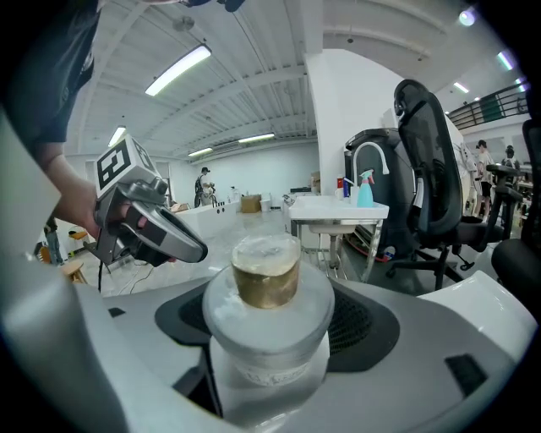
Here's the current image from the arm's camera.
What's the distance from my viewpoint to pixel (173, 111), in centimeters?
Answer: Somewhere near 204.6 cm.
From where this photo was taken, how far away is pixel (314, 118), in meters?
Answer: I'd estimate 2.994 m.
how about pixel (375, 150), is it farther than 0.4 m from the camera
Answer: yes
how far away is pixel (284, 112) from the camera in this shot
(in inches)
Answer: The camera is 114.2 in from pixel (284, 112).
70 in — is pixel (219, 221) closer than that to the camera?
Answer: no
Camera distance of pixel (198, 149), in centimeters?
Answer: The camera is 447.1 cm from pixel (198, 149).
